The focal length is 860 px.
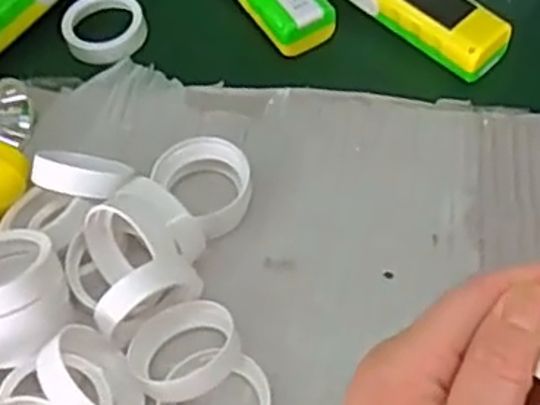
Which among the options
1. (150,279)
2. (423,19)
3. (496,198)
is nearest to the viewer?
(150,279)

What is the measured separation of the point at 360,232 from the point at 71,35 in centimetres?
23.1

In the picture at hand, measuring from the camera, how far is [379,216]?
18.26 inches

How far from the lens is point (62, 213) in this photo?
45.8cm

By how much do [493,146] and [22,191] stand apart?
25.8 centimetres

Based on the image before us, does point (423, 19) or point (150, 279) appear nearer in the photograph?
point (150, 279)

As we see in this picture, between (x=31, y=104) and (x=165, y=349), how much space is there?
17.5 cm

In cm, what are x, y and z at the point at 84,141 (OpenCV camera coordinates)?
(-10.6, -3.5, 50.6)

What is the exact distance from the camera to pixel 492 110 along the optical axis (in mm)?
491

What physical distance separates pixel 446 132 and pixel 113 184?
183 millimetres

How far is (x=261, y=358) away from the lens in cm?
42.8

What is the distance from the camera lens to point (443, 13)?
0.50m

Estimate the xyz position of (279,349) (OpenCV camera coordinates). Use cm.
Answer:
(0.5, 7.3, 43.1)

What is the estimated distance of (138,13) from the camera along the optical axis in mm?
551

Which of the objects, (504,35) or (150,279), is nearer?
(150,279)

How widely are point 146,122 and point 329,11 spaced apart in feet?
0.42

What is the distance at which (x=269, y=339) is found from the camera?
0.43 metres

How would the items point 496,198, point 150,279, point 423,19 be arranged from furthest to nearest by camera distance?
point 423,19
point 496,198
point 150,279

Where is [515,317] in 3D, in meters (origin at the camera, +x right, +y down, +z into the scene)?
(0.077, 0.036, 0.265)

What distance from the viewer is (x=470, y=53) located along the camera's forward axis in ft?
1.60

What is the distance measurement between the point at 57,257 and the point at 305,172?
0.14 m

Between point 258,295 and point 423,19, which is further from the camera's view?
point 423,19

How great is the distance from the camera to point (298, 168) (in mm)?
484
